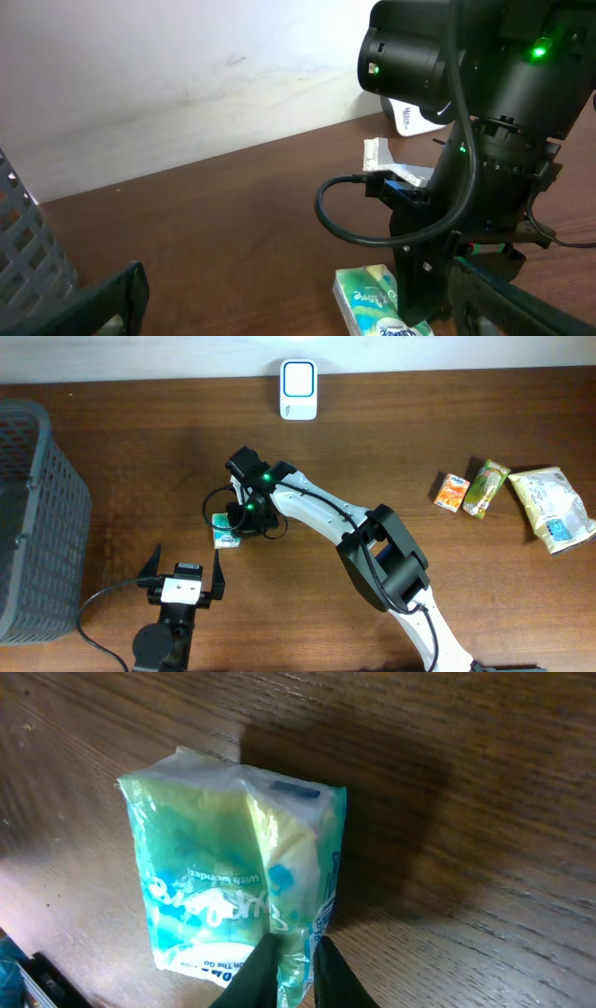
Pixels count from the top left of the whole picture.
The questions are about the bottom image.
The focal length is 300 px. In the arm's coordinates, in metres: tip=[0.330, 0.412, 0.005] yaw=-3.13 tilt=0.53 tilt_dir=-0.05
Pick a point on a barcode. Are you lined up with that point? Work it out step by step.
Barcode: at (327, 904)
Going straight down, the gripper lands at: (314, 926)
Error right in the picture ~ 0.011 m
Error up in the picture ~ 0.022 m
Picture right, in the arm's axes = (cos(yaw), sin(yaw)) = (cos(-3.13), sin(-3.13)) = (-1.000, -0.012)
Picture up, in the arm's axes = (-sin(yaw), cos(yaw)) = (0.012, -1.000)
Move = error right * picture right + error up * picture up = 0.011 * (-1.000, -0.012) + 0.022 * (0.012, -1.000) = (-0.011, -0.022) m
Goal = tip + move = (0.330, 0.412) + (-0.011, -0.022) = (0.319, 0.390) m
Length of the move = sqrt((-0.011)**2 + (-0.022)**2) = 0.025 m
Lined up (within 0.02 m)? 0.025 >= 0.02, so no
